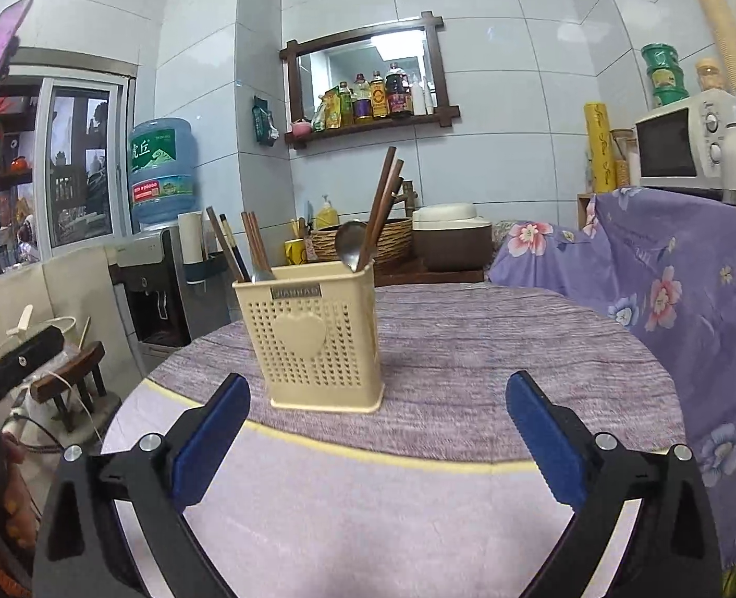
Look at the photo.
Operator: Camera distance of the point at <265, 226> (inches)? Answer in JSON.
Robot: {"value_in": 47.3}
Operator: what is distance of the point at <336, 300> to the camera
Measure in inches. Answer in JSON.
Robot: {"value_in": 11.6}
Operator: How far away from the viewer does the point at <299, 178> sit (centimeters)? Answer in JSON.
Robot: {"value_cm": 139.2}
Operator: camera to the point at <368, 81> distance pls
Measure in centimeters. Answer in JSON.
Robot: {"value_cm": 116.1}
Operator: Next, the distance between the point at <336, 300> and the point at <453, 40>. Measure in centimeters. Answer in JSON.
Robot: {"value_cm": 139.4}
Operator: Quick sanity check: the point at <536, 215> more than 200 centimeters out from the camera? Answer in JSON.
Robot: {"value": false}
